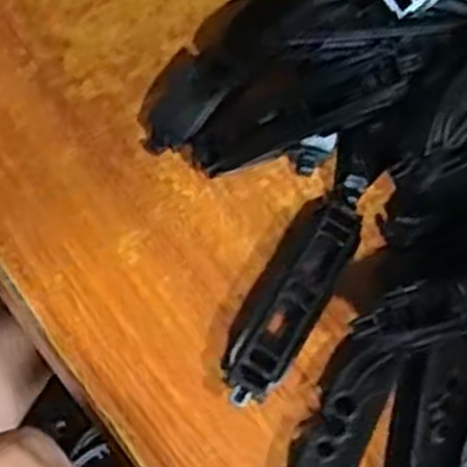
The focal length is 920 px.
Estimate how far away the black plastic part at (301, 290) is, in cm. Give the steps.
Opposite edges: (359, 179), (229, 399)
True size ≈ 8.7 cm
Apparent size = sqrt((359 - 229)^2 + (399 - 179)^2) = 256 px
Distance = focal length * true size / apparent size = 920 * 8.7 / 256 = 31.3 cm
